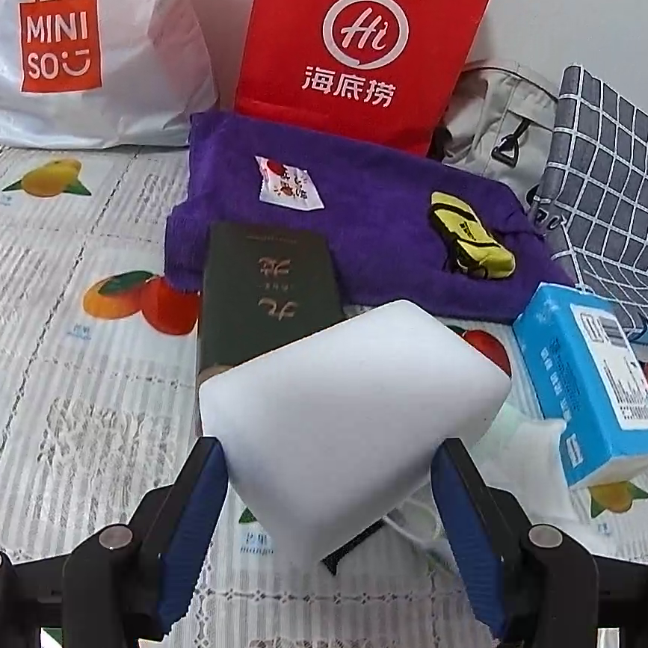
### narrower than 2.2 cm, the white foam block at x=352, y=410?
no

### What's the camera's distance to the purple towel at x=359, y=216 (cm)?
~42.2 cm

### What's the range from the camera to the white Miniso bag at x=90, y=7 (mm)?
~259 mm

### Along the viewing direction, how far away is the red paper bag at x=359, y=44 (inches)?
~15.4 in

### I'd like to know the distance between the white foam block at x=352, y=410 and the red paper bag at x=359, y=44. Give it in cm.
~41.0 cm

